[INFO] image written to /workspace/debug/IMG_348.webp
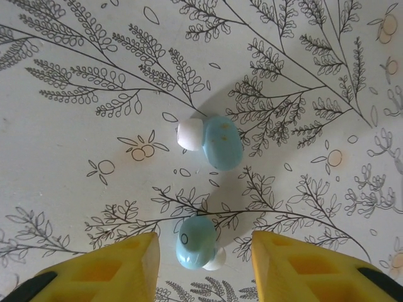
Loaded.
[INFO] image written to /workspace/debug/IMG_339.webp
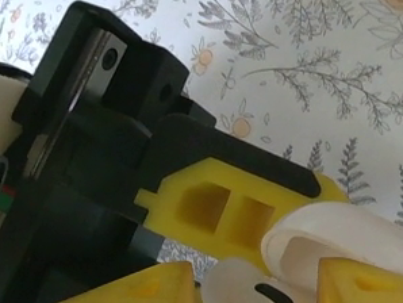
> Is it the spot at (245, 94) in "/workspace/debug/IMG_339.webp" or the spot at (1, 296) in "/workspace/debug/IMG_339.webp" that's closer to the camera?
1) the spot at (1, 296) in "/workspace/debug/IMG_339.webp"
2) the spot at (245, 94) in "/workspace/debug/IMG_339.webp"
1)
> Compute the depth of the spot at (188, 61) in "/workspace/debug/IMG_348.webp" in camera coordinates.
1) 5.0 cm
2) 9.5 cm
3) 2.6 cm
2)
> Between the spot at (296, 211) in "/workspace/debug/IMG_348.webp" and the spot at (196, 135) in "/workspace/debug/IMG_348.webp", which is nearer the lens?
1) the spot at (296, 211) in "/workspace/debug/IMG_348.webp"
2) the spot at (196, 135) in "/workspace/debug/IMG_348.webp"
2)
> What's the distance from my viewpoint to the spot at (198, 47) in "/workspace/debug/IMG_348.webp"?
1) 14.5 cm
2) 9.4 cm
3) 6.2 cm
2)
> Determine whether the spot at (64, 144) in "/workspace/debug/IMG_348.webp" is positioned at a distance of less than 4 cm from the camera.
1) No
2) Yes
1)
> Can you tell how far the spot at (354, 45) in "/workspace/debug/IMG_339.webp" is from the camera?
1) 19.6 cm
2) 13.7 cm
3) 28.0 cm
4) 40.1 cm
3)
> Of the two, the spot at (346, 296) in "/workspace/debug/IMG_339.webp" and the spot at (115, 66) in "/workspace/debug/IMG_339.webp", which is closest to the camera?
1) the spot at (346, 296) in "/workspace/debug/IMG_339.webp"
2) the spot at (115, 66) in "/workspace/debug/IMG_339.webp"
1)
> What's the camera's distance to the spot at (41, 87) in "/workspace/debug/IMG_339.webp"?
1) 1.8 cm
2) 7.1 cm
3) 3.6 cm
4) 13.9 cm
4)
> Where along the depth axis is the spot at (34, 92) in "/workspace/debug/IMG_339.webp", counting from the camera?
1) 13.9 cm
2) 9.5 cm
1)
